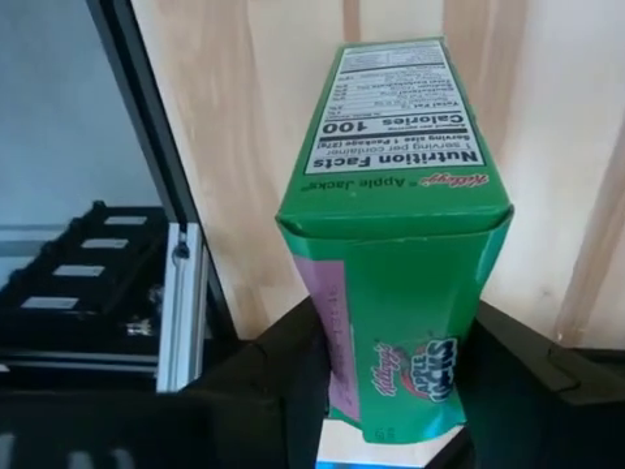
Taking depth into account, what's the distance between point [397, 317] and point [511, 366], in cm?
Close to 2.0 centimetres.
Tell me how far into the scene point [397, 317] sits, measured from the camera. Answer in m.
The camera is 0.075 metres from point [397, 317].
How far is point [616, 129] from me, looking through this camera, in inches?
Maybe 7.8 inches.
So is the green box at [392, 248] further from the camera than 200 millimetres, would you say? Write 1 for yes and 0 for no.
0
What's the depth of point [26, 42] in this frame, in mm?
Depth: 927 millimetres.
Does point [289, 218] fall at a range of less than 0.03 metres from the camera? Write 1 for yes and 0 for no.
0
